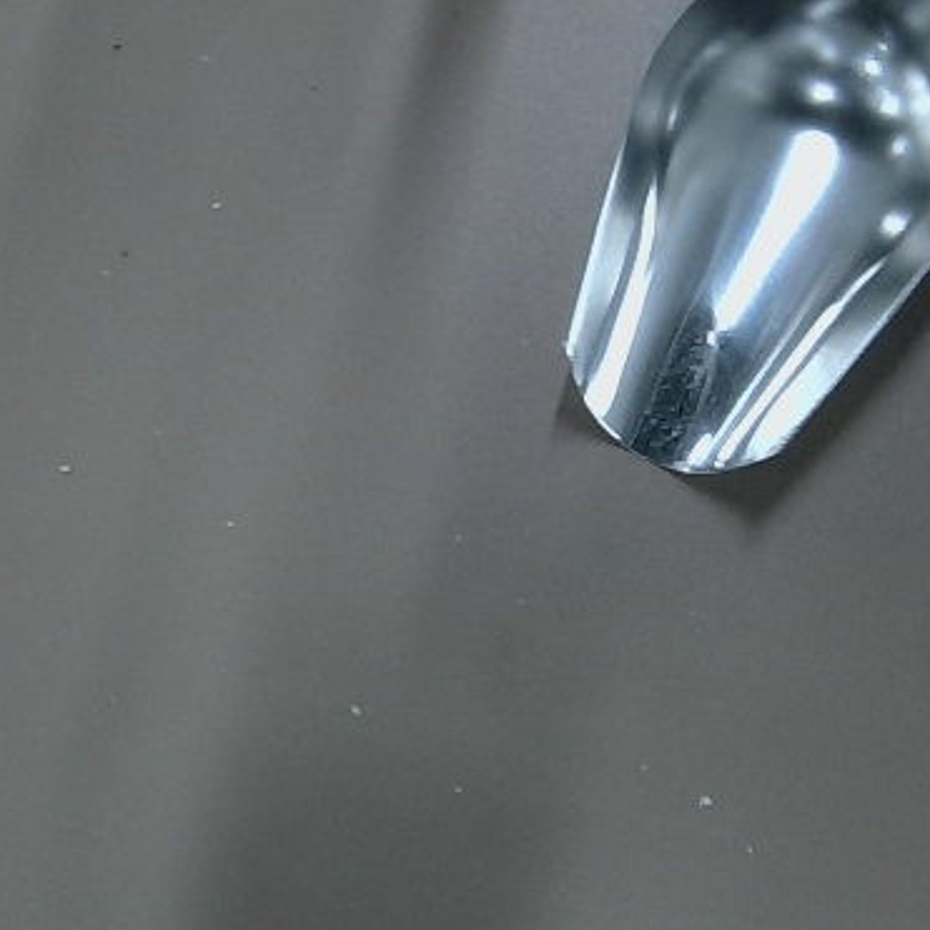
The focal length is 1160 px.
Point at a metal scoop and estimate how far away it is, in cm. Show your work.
Location: (803, 161)
Edge pixels: (645, 82), (926, 270)
Apparent size = √((926 − 645)² + (270 − 82)²) = 338 px
Real size ≈ 9.4 cm
Distance from the camera = focal length × real size ÷ apparent size = 1160 × 9.4 ÷ 338 = 32.3 cm
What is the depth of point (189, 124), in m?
0.377
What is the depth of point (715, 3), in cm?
32.3
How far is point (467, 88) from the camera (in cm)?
37.2
